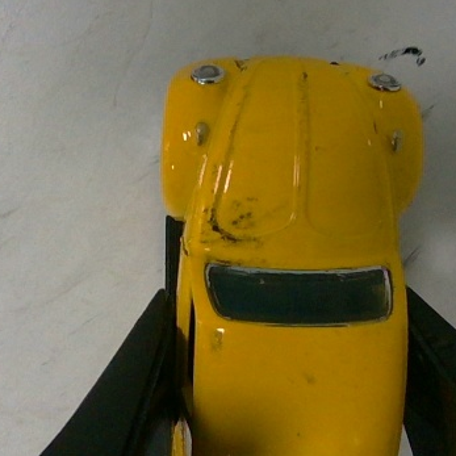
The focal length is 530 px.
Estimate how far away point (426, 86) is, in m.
0.111
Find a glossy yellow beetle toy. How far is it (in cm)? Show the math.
Position in the image: (293, 155)
Endpoints: (179, 274), (402, 274)
Size in pixels = 402 - 179 = 223 px
True size: about 3.5 cm
Distance = focal length * true size / size in pixels = 530 * 3.5 / 223 = 8.3 cm
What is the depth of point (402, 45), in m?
0.109
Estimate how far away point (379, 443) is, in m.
0.075
